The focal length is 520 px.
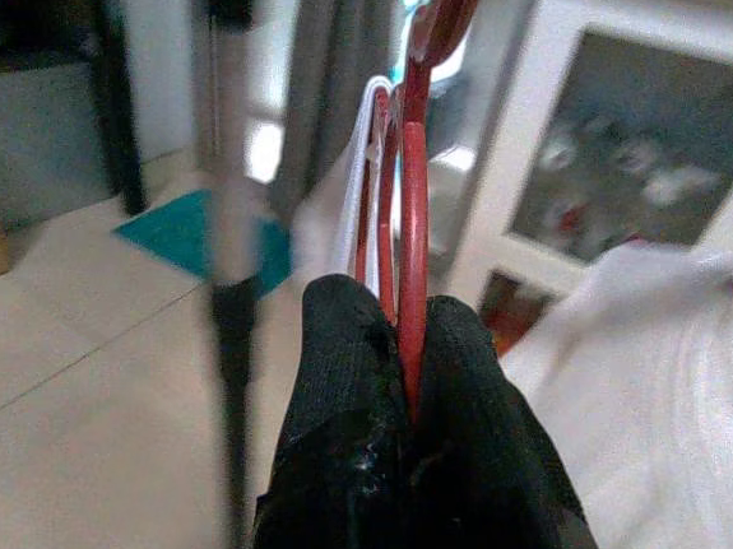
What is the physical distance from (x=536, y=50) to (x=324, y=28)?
0.507m

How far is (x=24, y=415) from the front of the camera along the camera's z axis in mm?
951

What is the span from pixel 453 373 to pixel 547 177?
0.791 m

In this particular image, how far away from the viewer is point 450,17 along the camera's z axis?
0.079 m

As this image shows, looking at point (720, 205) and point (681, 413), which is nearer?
point (681, 413)

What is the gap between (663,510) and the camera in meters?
0.231

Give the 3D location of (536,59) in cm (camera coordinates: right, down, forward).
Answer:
(22.6, -28.8, 68.8)

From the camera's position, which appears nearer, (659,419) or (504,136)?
(659,419)

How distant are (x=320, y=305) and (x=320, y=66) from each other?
3.583 ft

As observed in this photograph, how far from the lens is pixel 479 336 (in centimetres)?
7.6

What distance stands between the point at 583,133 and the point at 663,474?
0.632 metres

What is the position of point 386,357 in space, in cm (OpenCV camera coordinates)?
(0.3, 1.1, 7.1)

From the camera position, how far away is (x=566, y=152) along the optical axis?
30.68 inches

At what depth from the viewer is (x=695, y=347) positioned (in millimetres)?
232

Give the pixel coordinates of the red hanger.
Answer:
(417, 208)

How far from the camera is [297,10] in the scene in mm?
1060

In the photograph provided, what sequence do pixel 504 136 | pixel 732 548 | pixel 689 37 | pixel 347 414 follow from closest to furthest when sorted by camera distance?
pixel 347 414
pixel 732 548
pixel 689 37
pixel 504 136

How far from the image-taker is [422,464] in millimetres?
66
